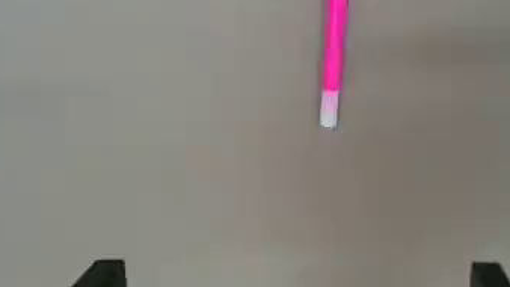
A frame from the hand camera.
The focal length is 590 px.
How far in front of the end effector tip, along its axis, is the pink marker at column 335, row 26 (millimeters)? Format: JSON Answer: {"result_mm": 378}
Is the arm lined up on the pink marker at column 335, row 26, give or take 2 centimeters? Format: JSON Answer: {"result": false}
